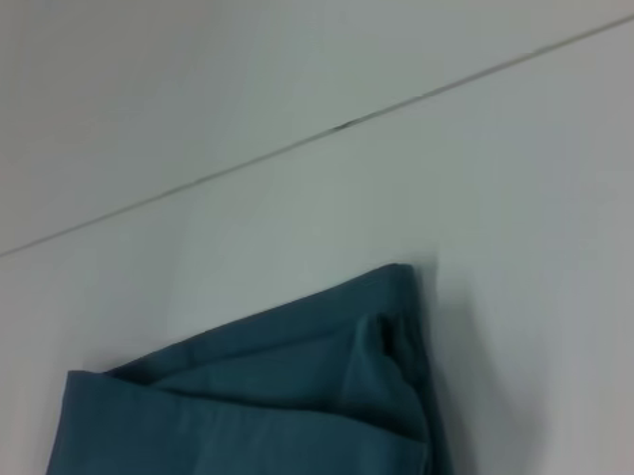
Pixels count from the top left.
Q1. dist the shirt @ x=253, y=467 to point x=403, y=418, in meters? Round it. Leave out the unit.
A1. 0.09

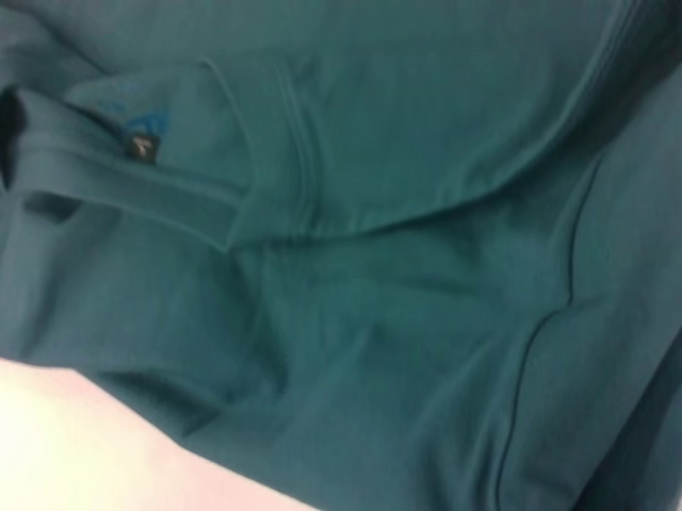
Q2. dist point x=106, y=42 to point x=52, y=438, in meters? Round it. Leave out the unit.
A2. 0.21

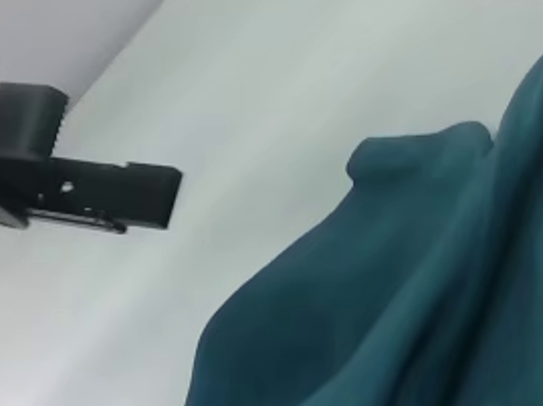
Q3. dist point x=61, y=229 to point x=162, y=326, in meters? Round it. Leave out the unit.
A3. 0.17

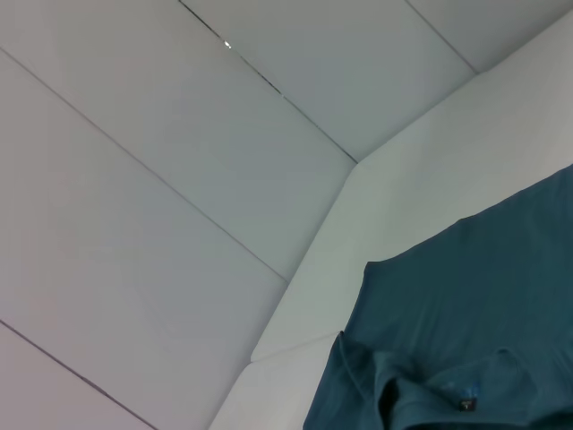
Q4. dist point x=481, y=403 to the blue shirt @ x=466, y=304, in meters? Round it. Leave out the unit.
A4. 0.13

